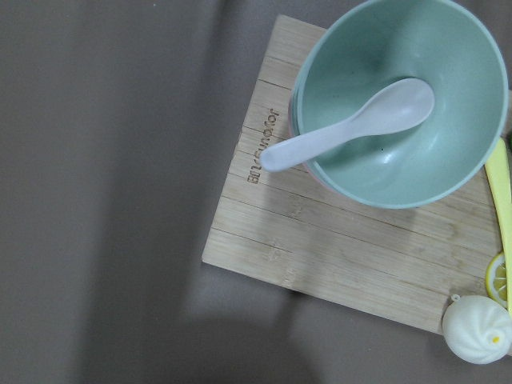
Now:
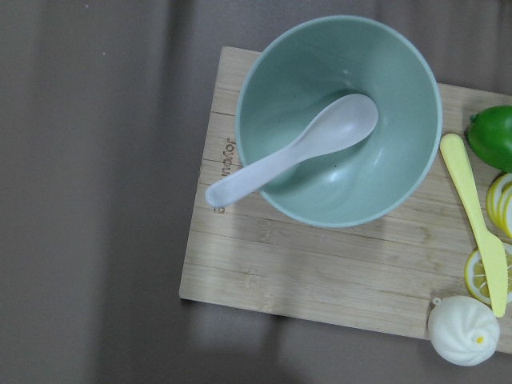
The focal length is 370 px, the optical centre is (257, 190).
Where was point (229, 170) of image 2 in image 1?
[268, 141]
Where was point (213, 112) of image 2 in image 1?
[259, 80]
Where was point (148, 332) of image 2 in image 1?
[165, 292]
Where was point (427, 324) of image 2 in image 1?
[442, 319]
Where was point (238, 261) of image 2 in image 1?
[265, 233]
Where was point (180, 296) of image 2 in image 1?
[202, 260]
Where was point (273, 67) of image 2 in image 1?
[343, 37]
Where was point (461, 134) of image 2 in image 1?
[504, 137]
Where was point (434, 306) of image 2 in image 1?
[452, 302]
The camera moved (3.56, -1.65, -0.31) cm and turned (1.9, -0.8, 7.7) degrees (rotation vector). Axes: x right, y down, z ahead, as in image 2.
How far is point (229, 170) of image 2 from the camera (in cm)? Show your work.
In image 1: (268, 141)
Lens distortion: small
Without the rotation = (268, 141) rotated by (-1.9, 0.8, -7.7) degrees = (267, 152)
Shift in x = 267 - 229 = 38 px
Pixels from centre = 267 - 257 = 10 px
Depth = (focal length * move right - pixels from centre * move ahead) / shift = (370 * 3.56 - 10 * (-0.31)) / 38 = (1317.2 - (-3.1)) / 38 = 1320.3 / 38 = 34.7 cm
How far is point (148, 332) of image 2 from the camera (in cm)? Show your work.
In image 1: (165, 292)
Lens distortion: small
Without the rotation = (165, 292) rotated by (-1.9, 0.8, -7.7) degrees = (185, 316)
Shift in x = 185 - 148 = 37 px
Pixels from centre = 185 - 257 = -72 px
Depth = (focal length * move right - pixels from centre * move ahead) / shift = (370 * 3.56 - (-72) * (-0.31)) / 37 = (1317.2 - 22.32) / 37 = 1294.88 / 37 = 35.0 cm
